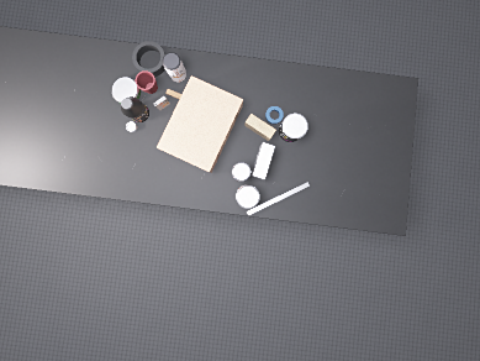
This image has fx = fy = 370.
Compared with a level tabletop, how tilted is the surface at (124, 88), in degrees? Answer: 0°.
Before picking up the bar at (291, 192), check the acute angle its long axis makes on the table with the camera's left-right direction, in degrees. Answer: 26°.
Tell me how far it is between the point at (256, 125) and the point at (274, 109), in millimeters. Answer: 100 mm.
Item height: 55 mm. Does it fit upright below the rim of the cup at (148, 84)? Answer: Yes.
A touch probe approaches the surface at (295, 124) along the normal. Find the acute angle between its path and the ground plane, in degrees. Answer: 90°.
